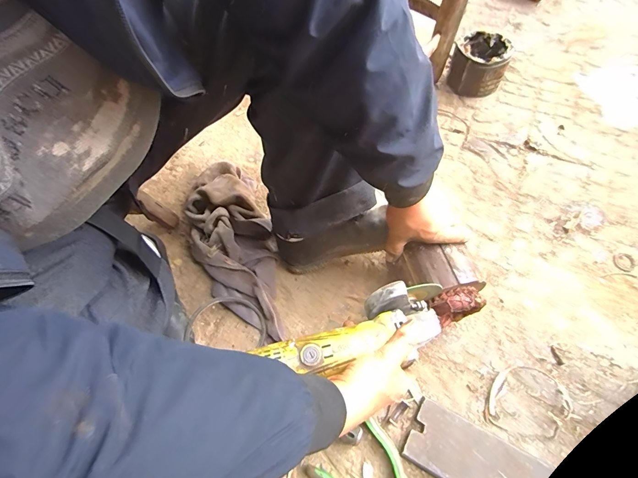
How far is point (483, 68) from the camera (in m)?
0.76
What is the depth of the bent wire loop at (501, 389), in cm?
51.3
